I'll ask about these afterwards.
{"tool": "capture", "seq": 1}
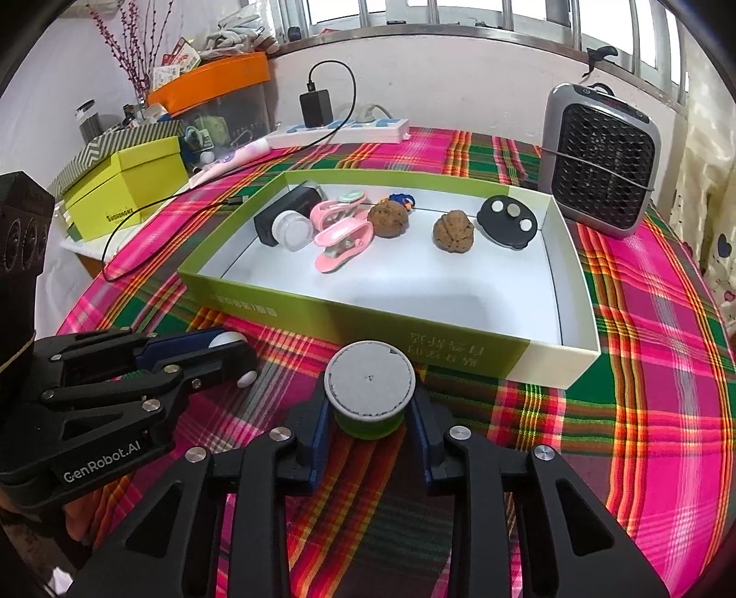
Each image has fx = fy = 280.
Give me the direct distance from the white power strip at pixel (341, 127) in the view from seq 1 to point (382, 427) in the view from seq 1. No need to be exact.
439mm
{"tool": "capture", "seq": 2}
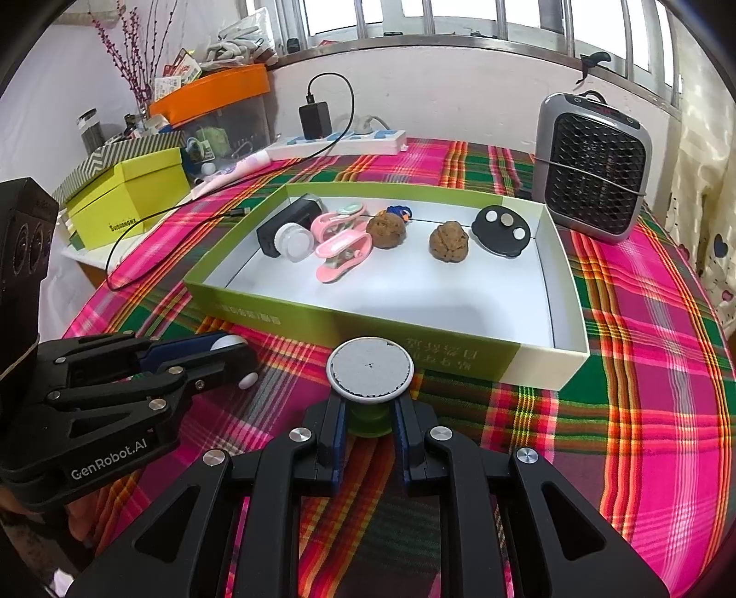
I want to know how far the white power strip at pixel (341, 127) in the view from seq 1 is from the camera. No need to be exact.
383mm
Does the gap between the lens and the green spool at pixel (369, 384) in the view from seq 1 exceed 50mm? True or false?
true
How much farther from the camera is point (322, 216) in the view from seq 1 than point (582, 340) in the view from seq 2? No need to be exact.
97mm
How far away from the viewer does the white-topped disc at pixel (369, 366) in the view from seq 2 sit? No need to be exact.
107mm
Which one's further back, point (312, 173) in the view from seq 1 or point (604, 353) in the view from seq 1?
point (312, 173) in the view from seq 1
